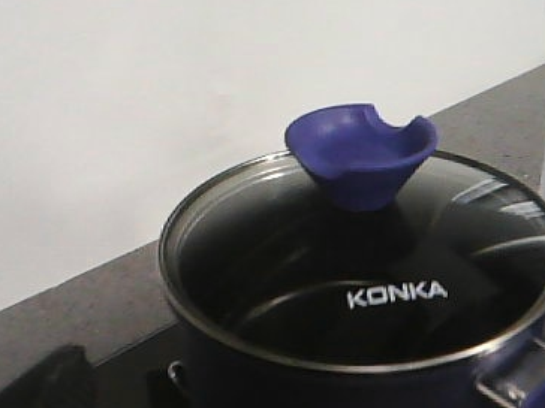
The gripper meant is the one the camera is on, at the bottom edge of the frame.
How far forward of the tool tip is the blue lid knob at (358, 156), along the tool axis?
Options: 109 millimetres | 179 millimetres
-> 179 millimetres
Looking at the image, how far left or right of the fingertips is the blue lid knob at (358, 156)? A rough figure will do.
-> 15 millimetres right
